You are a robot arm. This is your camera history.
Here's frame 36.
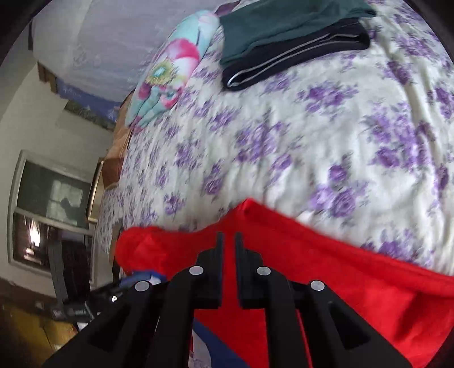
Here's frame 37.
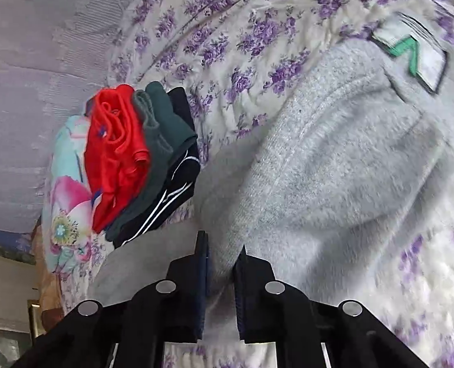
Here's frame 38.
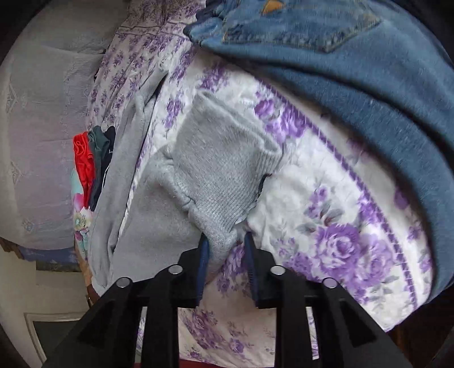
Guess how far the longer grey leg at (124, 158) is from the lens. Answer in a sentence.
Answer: That's 24.9 centimeters.
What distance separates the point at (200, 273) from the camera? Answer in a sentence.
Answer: Its depth is about 8.1 centimeters.
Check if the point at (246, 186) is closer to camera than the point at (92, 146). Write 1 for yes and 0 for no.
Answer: 1
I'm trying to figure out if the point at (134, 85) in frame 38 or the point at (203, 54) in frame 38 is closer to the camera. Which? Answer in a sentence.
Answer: The point at (203, 54) in frame 38 is closest.
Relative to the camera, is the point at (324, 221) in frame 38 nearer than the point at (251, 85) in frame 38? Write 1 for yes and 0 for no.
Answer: 1
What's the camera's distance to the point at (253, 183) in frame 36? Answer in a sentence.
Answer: I'd estimate 18.2 centimeters.
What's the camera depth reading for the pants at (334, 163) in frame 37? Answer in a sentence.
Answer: The pants at (334, 163) in frame 37 sits about 14.4 centimeters away.
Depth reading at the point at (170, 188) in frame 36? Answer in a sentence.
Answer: It's roughly 30.3 centimeters from the lens.
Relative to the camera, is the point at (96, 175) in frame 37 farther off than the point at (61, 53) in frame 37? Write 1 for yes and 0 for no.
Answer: 0
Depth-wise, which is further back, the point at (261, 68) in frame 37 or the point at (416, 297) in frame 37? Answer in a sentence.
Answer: I think the point at (261, 68) in frame 37.
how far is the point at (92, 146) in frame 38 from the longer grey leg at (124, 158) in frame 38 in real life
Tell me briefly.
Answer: ~22.6 centimeters
